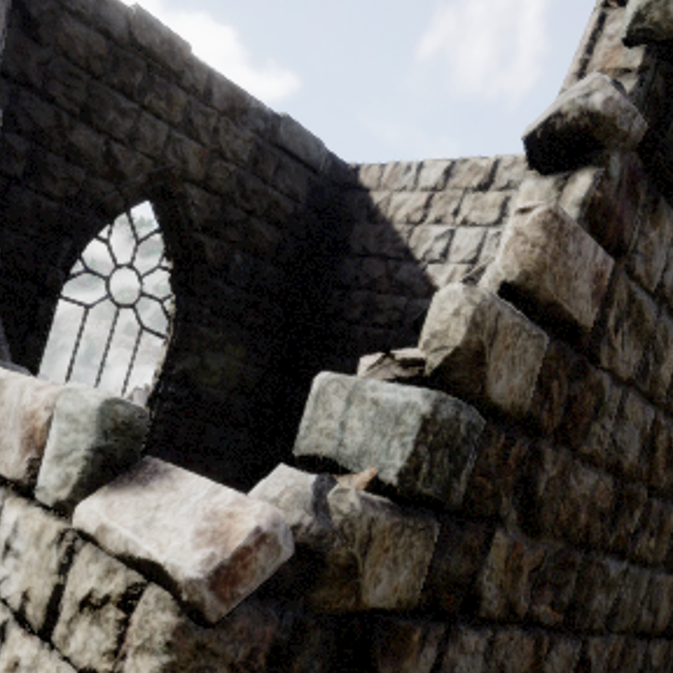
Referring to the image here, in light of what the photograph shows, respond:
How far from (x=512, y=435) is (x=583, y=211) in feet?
3.07

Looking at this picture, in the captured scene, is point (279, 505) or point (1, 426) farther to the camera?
point (1, 426)

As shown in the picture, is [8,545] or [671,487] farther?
[671,487]

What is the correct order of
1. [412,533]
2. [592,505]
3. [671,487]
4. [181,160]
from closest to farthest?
1. [412,533]
2. [592,505]
3. [671,487]
4. [181,160]

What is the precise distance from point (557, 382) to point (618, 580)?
157cm

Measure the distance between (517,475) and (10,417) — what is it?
82.4 inches

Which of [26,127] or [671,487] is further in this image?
[26,127]

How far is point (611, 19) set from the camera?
381cm

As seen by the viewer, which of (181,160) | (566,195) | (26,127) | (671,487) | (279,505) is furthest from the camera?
(181,160)

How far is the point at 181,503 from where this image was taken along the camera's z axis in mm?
2240

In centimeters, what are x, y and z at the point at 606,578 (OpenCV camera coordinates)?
(144, 131, 407)

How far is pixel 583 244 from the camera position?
3187 mm

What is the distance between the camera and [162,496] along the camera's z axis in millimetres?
2295

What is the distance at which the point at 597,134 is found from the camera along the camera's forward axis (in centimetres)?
335

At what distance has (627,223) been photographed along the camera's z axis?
11.7 ft

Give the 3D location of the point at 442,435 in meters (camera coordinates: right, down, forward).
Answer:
(0.35, 0.35, 2.56)

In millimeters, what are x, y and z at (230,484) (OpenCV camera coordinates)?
(-1375, 1926, 9390)

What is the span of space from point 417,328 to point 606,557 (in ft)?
16.2

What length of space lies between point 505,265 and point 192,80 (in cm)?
628

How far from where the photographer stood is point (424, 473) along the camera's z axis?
252 cm

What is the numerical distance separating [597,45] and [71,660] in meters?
3.42

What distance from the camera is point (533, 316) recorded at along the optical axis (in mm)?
3098

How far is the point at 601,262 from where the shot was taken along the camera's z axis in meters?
3.34
